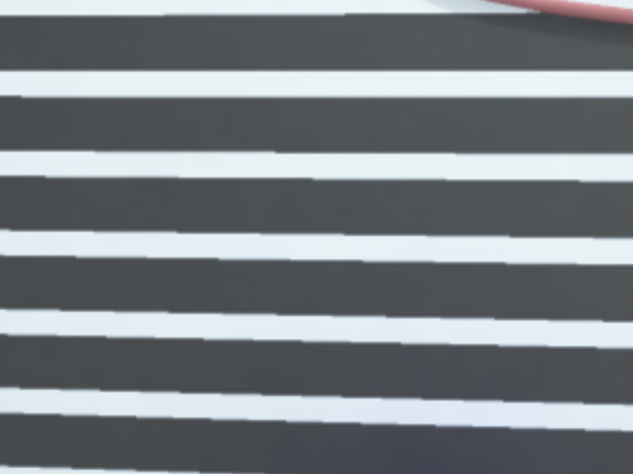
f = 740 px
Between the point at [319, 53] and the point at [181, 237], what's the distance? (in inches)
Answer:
3.7 in
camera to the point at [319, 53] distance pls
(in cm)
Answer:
30.6 cm
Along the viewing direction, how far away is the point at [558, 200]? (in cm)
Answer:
29.5 cm
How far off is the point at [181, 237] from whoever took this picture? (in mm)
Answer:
306 mm
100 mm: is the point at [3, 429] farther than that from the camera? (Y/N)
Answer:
Y
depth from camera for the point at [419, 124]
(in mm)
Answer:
301 mm
